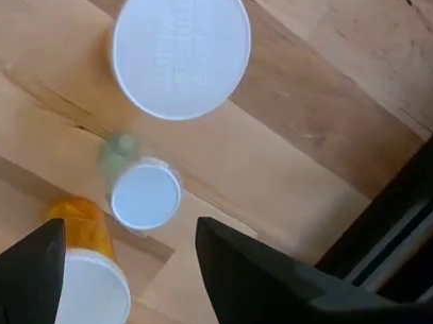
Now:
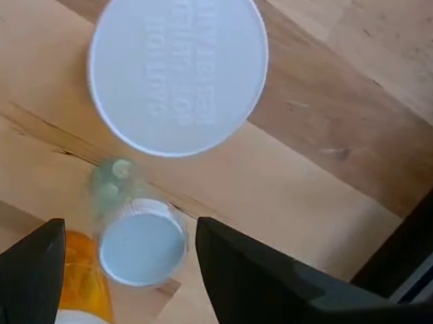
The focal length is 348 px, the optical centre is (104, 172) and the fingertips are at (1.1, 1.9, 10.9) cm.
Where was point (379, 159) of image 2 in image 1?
[352, 146]
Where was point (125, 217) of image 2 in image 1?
[132, 170]
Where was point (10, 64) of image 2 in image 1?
[37, 47]
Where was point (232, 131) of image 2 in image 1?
[220, 103]
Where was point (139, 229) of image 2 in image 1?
[144, 179]
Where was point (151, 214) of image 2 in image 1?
[154, 168]
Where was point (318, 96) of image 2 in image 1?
[299, 87]
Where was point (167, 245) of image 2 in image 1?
[166, 194]
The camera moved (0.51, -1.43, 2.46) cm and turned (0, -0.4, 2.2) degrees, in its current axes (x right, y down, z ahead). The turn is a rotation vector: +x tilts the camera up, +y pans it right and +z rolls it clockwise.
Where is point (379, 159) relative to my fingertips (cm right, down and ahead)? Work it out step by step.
Match in image 1: (352, 146)
Lens distortion: small
With the camera's turn undone = (352, 146) rotated by (0, 0.4, -2.2) degrees = (354, 136)
Shift in x = 354 - 379 = -25 px
Pixels from centre = 354 - 104 = 250 px
Depth = (focal length × move right - pixels from centre × move ahead) / shift = (348 × 0.51 - 250 × 2.46) / (-25) = (177.48 - 615) / (-25) = -437.52 / (-25) = 17.5 cm
Right of the camera ≈ 14.0 cm
Down from the camera ≈ -0.7 cm
Offset = (right, down, depth) - fingertips = (14.0, -0.7, 17.5) - (1.1, 1.9, 10.9) = (12.9, -2.6, 6.6) cm
Between the fingers? no
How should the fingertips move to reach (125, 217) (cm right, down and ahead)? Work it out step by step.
Match in image 1: (132, 170)
Lens distortion: small
With the camera's turn undone = (132, 170) rotated by (0, 0.4, -2.2) degrees = (134, 169)
Shift in y = 169 - 217 = -48 px
Pixels from centre = 169 - 172 = -3 px
Depth = (focal length × move down - pixels from centre × move ahead) / shift = (348 × (-1.43) - (-3) × 2.46) / (-48) = (-497.64 - (-7.38)) / (-48) = -490.26 / (-48) = 10.2 cm
Right of the camera = (x - centre x) × depth / focal length = (125 - 104) × 10.2 / 348 = 0.6 cm
Down from the camera = (y - centre y) × depth / focal length = (217 - 172) × 10.2 / 348 = 1.3 cm
Offset = (right, down, depth) - fingertips = (0.6, 1.3, 10.2) - (1.1, 1.9, 10.9) = (-0.5, -0.6, -0.7) cm
Between the fingers? yes
